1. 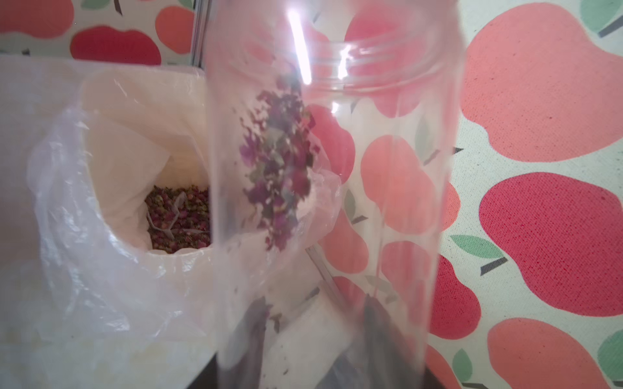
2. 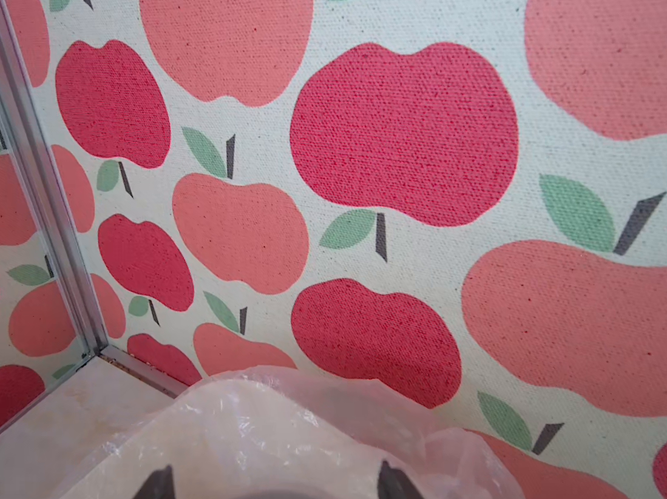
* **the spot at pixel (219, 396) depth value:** 27.1 cm.
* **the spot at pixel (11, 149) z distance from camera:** 51.4 cm.
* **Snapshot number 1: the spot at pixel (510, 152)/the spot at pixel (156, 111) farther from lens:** The spot at pixel (510, 152).
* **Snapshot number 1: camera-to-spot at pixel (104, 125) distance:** 19.6 cm.
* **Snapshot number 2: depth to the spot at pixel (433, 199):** 36.6 cm.
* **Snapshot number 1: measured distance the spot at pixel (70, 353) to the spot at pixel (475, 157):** 61.1 cm.
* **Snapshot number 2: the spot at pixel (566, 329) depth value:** 36.9 cm.
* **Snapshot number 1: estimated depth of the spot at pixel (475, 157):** 33.3 cm.
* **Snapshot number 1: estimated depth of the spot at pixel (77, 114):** 17.8 cm.
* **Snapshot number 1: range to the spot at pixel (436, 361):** 44.7 cm.
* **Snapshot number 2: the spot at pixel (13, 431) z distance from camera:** 51.3 cm.
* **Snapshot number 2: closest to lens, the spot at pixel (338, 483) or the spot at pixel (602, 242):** The spot at pixel (338, 483).
